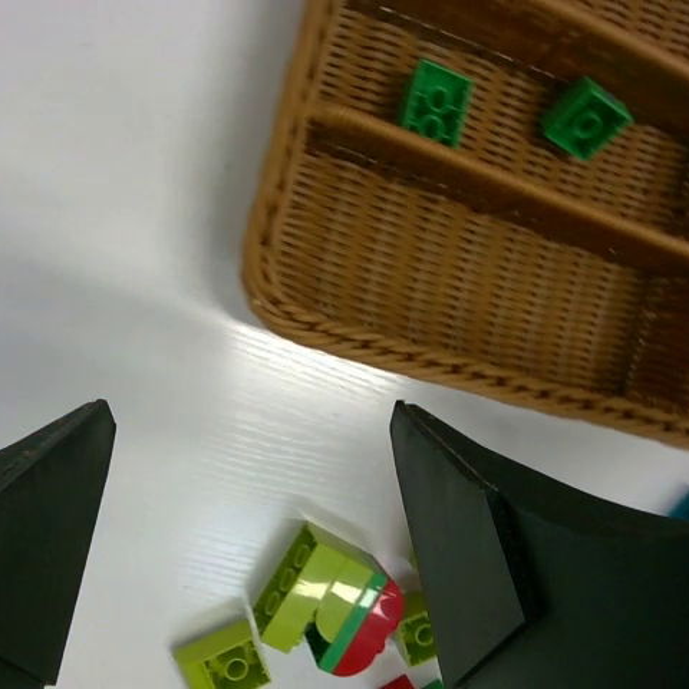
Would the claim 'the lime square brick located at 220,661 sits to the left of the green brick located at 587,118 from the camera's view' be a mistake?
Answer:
No
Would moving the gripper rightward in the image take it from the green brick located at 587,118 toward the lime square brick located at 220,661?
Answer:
No
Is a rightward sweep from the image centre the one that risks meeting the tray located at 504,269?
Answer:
Yes
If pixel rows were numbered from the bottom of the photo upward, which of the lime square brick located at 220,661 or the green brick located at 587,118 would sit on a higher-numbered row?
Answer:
The green brick
